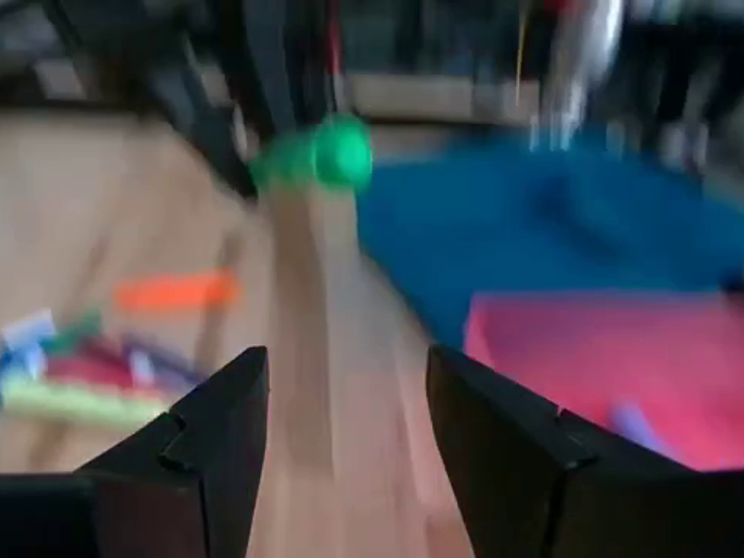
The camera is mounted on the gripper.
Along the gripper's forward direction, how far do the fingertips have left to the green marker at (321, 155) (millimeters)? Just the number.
41
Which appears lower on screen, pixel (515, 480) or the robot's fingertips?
pixel (515, 480)
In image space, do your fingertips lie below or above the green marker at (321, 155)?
below
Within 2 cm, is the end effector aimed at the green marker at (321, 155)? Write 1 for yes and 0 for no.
0
